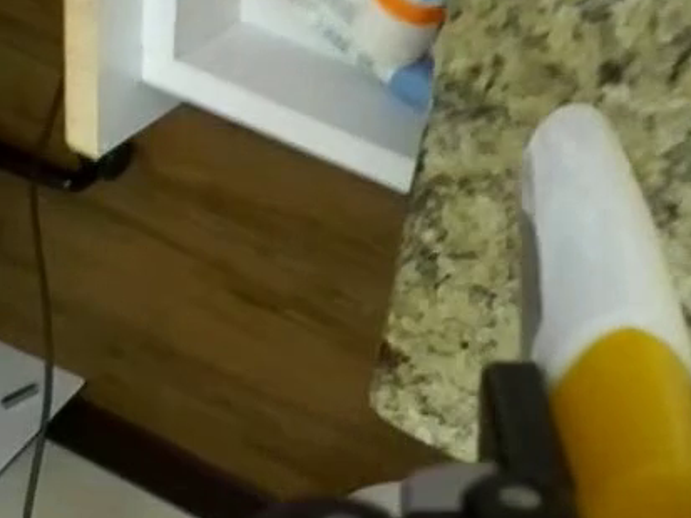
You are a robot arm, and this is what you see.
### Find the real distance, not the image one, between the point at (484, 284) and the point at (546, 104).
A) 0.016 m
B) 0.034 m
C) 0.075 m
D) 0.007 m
C)

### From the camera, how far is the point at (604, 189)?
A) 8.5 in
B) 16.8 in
A)

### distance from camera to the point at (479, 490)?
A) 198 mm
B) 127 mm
B)

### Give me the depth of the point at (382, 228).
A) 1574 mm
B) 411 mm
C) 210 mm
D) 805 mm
A)

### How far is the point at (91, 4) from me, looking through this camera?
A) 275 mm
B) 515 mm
B)

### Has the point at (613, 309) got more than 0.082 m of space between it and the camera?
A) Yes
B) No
A)

